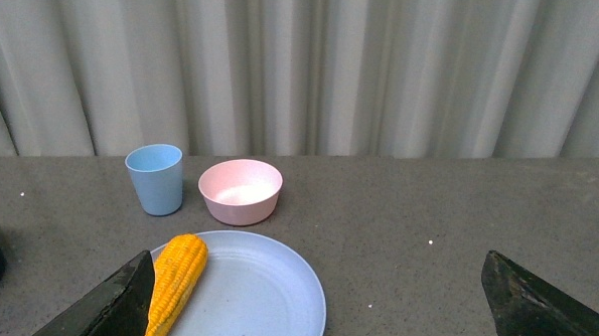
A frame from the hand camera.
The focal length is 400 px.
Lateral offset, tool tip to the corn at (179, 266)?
Left: 11.1 centimeters
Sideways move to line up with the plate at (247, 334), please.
Left: 3.9 centimeters
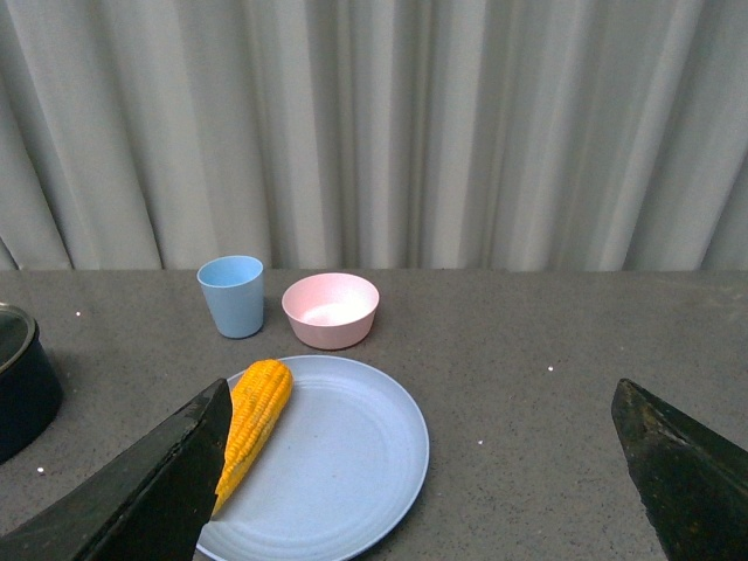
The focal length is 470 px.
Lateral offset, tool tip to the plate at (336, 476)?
Left: 4.2 centimeters
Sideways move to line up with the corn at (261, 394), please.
Left: 11.3 centimeters
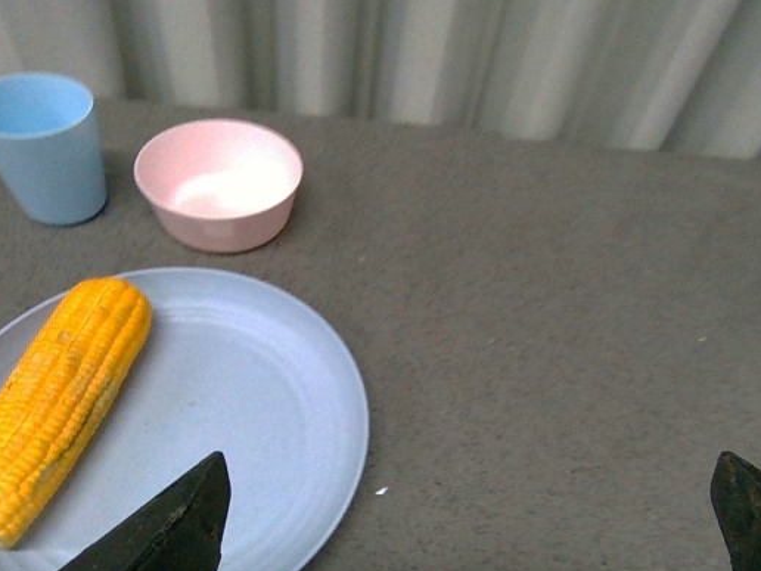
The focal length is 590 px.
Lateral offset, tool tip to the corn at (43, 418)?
Left: 18.8 centimeters
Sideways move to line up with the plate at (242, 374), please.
Left: 11.4 centimeters
